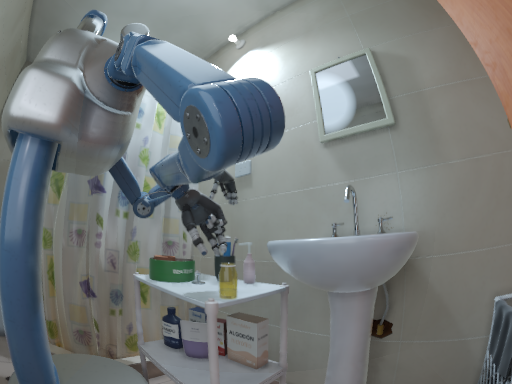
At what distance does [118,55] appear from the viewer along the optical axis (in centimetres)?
45.5

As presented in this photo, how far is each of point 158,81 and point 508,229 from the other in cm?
110.5

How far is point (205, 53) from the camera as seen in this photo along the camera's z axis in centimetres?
191.5

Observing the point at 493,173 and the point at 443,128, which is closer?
the point at 493,173

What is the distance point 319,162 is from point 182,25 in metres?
1.666

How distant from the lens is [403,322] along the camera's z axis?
0.650 meters

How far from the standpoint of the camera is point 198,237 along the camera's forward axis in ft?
2.094

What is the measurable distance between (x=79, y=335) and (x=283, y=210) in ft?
4.169

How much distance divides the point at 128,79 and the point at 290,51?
3.563 feet

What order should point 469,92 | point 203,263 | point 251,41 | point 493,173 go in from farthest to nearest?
point 251,41, point 203,263, point 469,92, point 493,173

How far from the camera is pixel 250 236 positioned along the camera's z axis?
1.224 meters

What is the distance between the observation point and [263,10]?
1.444m

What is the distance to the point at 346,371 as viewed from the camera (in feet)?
1.799

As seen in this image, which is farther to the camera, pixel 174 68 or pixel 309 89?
pixel 309 89

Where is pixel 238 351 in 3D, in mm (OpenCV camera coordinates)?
(-68, 619, 745)

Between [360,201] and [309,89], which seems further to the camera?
[309,89]

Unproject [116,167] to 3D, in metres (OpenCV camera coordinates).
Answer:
(-0.631, -0.111, 0.908)

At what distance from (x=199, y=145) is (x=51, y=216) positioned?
1280 mm

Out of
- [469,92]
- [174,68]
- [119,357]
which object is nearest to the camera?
[174,68]

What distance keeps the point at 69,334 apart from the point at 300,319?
121.1 cm

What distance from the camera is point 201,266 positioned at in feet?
4.772

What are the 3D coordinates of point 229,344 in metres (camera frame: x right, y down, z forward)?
(-0.106, 0.608, 0.777)

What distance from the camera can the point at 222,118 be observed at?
0.230 meters
